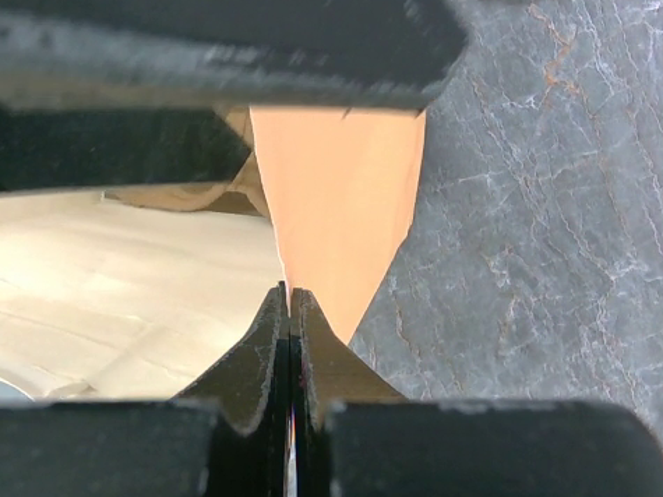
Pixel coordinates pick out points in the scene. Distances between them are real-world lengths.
The spot at pixel [458, 108] and the spot at pixel [268, 394] are 14.1 inches apart.
The camera's distance to the spot at pixel [458, 108] comes out to 15.8 inches.
In this image, the depth of the spot at pixel [101, 131] is roughly 4.7 inches.
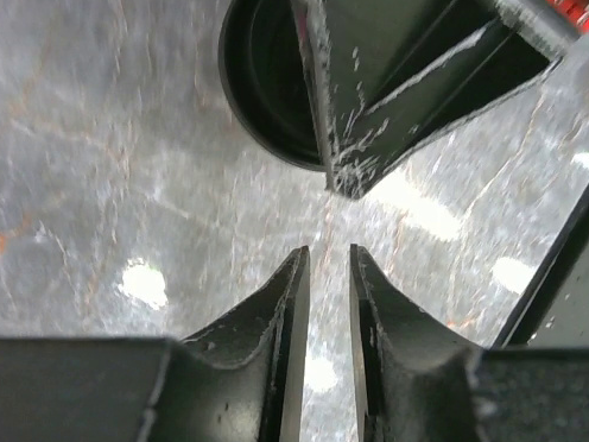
The spot at pixel [178, 201] and the spot at pixel [500, 345] are 9.5 inches apart.
The camera's distance to the spot at pixel [571, 297] comes out to 13.1 inches.
In this image, the depth of the spot at pixel [500, 345] is roughly 12.9 inches.
